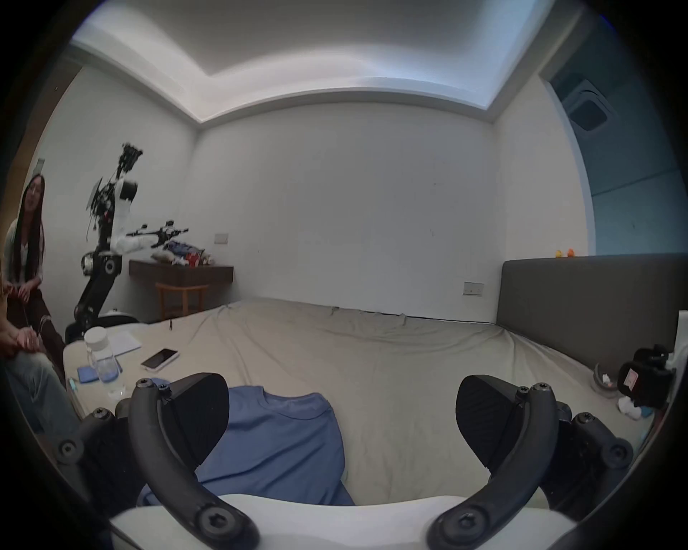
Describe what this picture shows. A fisheye view past two black gripper fingers shows a room with a large surface covered in a beige sheet, a blue garment lying on it, a phone and a bottle to the left, and people beside a robot arm near a small wooden desk.
So how far away from us is the point at column 512, row 213 in this picture in inches? About 47in.
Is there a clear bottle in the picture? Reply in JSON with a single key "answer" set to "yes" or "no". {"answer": "yes"}
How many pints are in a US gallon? Eight pints
What's the camera's distance to the blue short-sleeved shirt at column 282, row 447 in inches? About 10in.
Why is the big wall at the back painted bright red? The big wall at the back isn't red; it is plain white.
